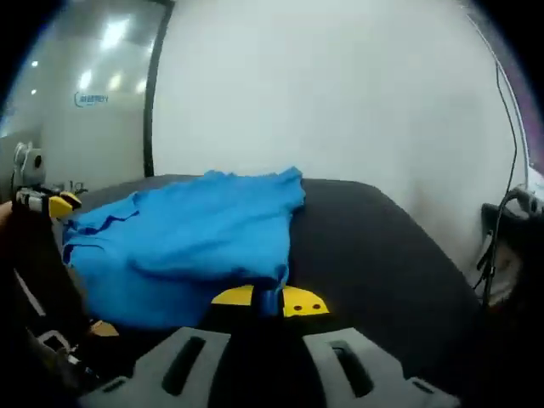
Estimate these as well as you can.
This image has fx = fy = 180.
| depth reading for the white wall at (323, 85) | 0.57 m. |
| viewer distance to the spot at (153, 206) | 0.31 m. |
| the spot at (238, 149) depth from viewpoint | 0.77 m. |
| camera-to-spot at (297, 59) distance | 0.56 m. |
